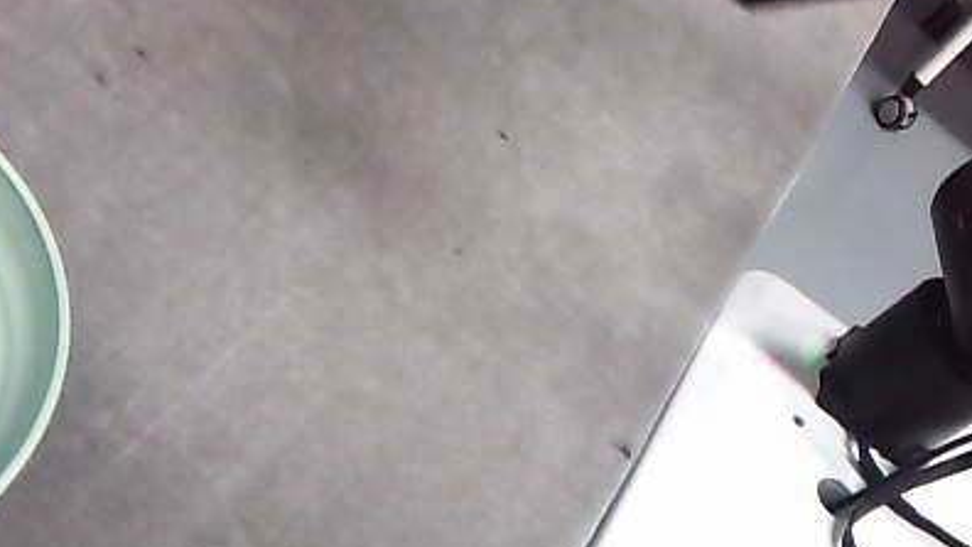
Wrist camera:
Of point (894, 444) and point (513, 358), point (894, 444) is higher.
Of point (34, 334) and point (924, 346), point (34, 334) is lower.
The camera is 32 cm above the table.
